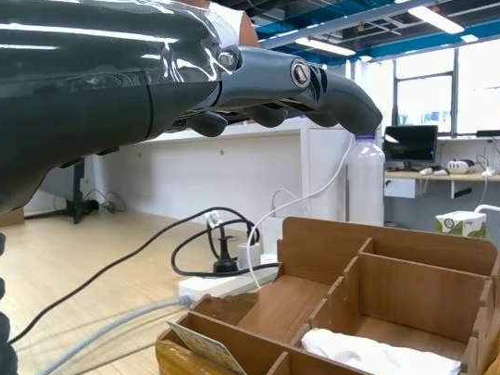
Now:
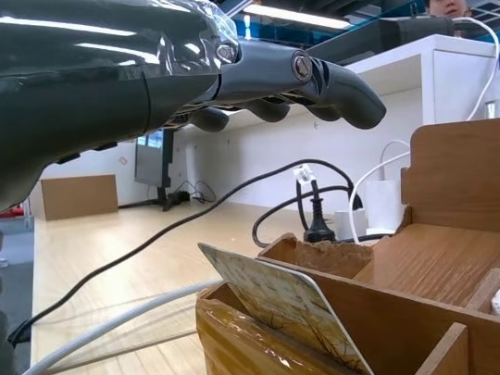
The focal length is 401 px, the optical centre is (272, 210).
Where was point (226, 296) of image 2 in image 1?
[175, 339]
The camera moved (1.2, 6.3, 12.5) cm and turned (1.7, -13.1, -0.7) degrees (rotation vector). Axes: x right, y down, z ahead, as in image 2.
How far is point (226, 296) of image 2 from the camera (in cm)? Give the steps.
Same point in image 1: (175, 339)
Lens distortion: small
With the camera's turn undone = (175, 339) rotated by (-1.7, 13.1, 0.7) degrees = (266, 348)
Parallax in y = 348 − 296 = 52 px
Pixels from centre = 348 − 210 = 138 px
Depth = (focal length × move down − pixels from centre × move ahead) ÷ parallax = (401 × 6.3 − 138 × 12.5) ÷ 52 = (2526.3 − 1725) ÷ 52 = 801.3 ÷ 52 = 15.4 cm
